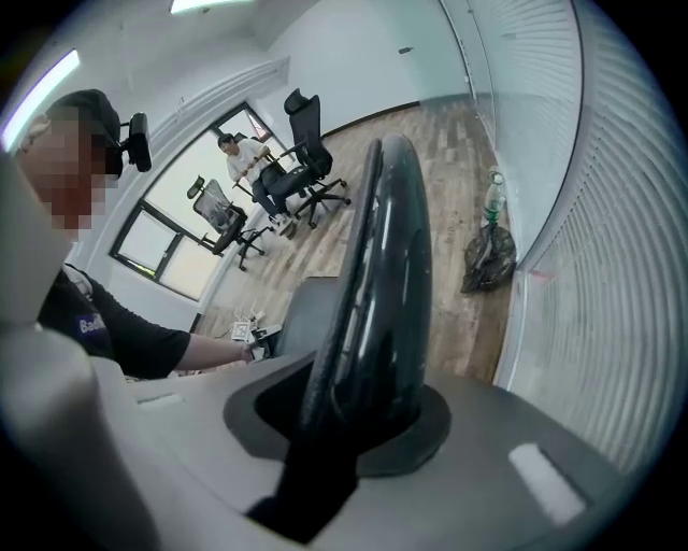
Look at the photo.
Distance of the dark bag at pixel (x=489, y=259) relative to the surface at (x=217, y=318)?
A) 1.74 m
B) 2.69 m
B
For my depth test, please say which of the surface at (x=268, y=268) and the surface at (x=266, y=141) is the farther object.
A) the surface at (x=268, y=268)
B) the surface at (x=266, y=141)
B
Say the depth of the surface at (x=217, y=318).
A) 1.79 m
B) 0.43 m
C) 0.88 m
A
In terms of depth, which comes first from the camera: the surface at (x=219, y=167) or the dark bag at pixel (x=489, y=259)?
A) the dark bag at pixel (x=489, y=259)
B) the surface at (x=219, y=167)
A
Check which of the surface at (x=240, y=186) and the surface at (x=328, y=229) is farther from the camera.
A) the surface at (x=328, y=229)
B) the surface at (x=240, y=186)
B
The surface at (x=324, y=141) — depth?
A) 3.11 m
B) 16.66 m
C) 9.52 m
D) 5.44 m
A
